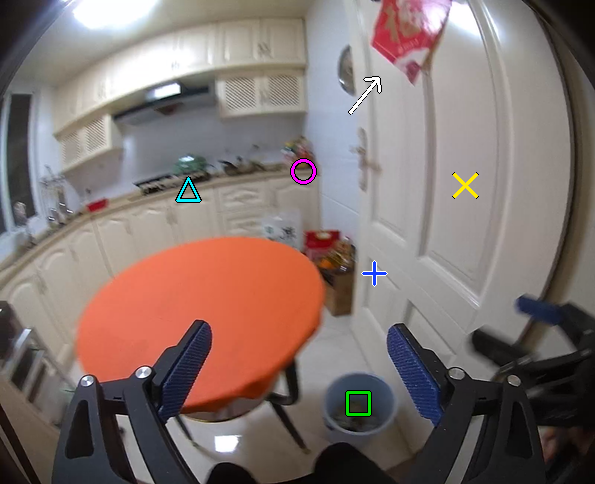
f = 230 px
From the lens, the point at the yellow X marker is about 43.7cm away.
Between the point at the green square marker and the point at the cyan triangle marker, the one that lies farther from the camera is the point at the cyan triangle marker.
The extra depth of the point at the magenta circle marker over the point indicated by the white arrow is 126.0cm.
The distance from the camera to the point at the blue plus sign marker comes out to 105.2cm.
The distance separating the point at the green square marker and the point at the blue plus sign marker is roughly 60.5cm.
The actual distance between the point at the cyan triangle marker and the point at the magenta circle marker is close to 97.1cm.
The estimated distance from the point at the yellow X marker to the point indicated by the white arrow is 53.5cm.
